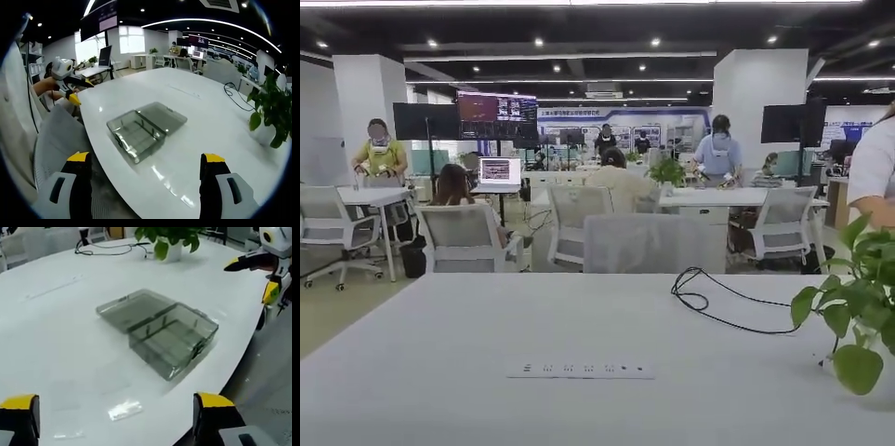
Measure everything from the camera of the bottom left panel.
[request] Work out how far the white table at 11,342 is from the camera's viewpoint. In cm, please.
[reply] 29.3 cm
[request] Say how far point 199,386 is from the white table at 11,342. In cm, please.
[reply] 42.7 cm
[request] Check: point 130,440 nearer than 40 cm to camera? Return a boolean.
[reply] true
[request] depth of point 31,372
In cm, please.
[reply] 24.9 cm
[request] does point 122,386 sit closer to the lens than point 199,274 does
Return a boolean.
[reply] true
